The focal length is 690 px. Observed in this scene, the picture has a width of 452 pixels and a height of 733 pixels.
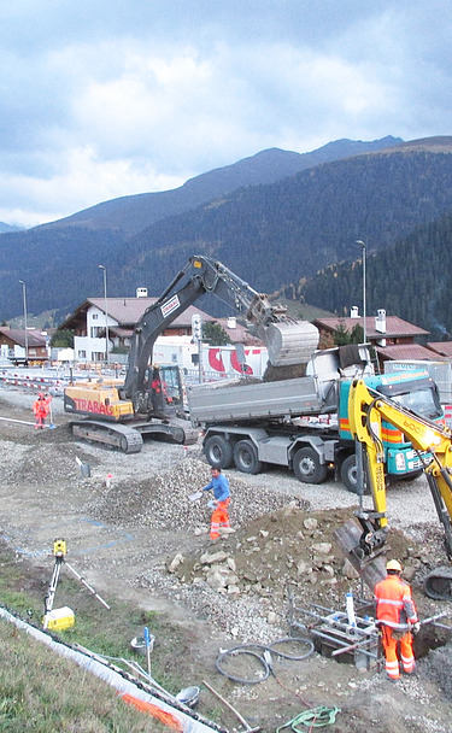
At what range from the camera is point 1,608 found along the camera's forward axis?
26.8ft

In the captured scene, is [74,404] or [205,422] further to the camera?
[74,404]

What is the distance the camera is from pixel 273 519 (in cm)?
1077

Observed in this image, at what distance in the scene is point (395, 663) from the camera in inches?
286

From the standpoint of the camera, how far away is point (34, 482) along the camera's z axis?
16734 mm

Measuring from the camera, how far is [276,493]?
1385cm

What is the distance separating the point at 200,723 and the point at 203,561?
451 centimetres

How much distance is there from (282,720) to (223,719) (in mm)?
564

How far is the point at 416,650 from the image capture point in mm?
8492

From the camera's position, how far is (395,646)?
24.1 ft

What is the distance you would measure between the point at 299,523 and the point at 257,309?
666 centimetres

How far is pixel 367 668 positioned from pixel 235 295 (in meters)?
10.8

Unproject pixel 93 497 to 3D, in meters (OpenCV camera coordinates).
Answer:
(-2.92, 2.88, 15.11)

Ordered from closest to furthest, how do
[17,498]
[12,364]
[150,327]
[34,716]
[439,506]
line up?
[34,716] → [439,506] → [17,498] → [150,327] → [12,364]

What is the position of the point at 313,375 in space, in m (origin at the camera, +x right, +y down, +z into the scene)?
(1.92, 0.20, 15.00)

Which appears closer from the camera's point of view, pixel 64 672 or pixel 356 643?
pixel 64 672

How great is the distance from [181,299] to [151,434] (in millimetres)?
5023

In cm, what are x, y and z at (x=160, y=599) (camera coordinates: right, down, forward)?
(-90, 324, 953)

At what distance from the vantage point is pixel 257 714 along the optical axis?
6.68 metres

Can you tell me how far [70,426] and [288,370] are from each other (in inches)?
380

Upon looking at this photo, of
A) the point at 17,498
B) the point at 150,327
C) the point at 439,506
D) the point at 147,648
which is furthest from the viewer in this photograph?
the point at 150,327

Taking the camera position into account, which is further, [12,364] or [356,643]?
[12,364]

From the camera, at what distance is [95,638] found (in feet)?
26.9
